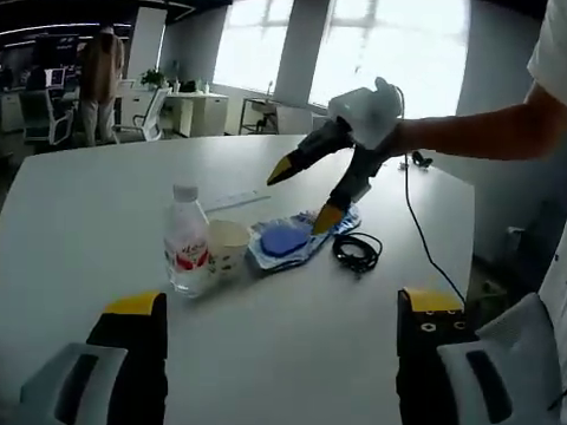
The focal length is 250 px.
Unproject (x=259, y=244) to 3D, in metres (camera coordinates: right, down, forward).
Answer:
(-0.046, 0.062, 0.472)

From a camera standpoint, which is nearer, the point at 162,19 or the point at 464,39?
the point at 464,39

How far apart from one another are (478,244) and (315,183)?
7.153 feet

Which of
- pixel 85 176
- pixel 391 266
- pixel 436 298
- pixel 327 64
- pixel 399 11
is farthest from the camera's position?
pixel 327 64

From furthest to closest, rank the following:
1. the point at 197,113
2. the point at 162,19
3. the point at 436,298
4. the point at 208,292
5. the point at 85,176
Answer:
the point at 162,19 → the point at 197,113 → the point at 85,176 → the point at 208,292 → the point at 436,298

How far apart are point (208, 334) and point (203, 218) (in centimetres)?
15.3

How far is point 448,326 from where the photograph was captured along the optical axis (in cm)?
7.3

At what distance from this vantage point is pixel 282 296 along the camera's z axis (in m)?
0.377

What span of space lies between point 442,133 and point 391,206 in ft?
1.834

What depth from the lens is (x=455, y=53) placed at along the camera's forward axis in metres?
1.592

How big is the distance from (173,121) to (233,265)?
14.232 feet

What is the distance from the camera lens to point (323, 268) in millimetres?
455

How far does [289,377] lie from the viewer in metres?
0.256

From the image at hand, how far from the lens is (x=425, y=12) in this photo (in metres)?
1.615

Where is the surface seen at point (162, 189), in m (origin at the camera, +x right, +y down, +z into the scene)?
(-0.314, -0.054, 0.590)

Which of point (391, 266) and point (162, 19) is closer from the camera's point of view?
point (391, 266)

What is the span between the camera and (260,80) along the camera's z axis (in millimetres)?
3360

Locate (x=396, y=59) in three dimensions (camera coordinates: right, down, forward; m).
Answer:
(1.199, -1.565, 2.045)

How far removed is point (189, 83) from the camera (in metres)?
3.259

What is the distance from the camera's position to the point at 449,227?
72.6 cm

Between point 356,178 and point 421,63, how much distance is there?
249.6 centimetres

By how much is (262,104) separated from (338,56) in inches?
46.41

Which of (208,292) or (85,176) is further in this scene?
(85,176)
